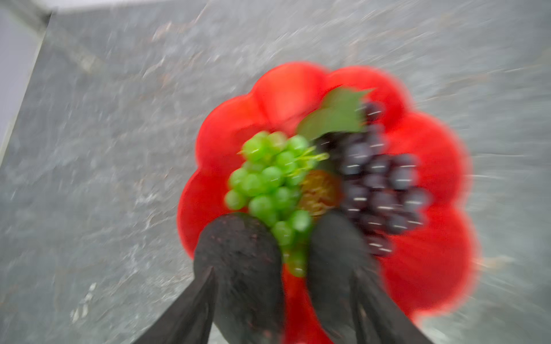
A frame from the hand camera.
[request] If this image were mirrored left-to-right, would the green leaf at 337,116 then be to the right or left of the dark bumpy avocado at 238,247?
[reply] left
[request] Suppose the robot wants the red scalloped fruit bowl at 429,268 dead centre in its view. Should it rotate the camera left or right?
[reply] right
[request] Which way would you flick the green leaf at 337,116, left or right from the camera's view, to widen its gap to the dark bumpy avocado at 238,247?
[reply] right
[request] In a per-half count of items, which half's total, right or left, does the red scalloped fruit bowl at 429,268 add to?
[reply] right
